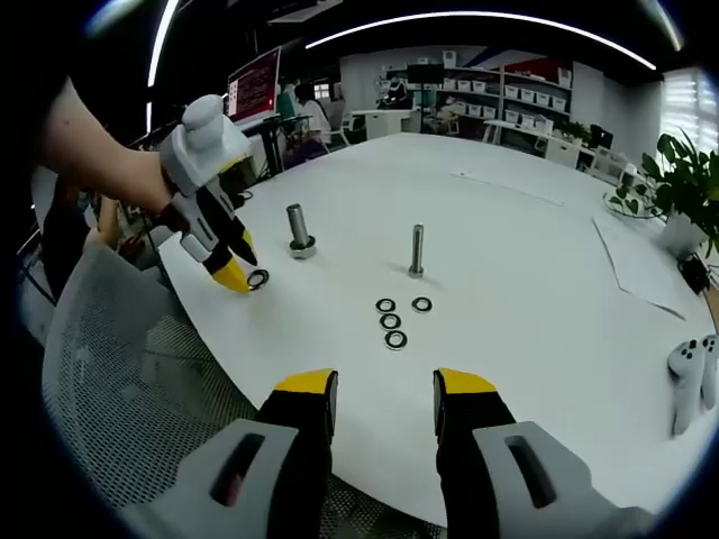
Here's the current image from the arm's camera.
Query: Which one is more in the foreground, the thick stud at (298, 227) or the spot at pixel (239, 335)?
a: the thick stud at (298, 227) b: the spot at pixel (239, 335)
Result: b
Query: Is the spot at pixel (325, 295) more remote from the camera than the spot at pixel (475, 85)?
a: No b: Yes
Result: a
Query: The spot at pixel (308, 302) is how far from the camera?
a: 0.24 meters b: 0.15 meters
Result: a
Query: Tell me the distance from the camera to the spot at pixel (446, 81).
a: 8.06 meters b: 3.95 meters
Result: b
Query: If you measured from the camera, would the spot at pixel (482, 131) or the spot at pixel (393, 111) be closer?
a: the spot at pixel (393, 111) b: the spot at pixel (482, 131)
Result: a
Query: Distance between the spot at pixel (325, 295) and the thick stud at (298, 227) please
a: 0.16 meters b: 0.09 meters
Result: b
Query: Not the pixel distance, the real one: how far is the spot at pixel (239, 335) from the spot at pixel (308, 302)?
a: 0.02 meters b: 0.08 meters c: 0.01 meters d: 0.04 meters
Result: b
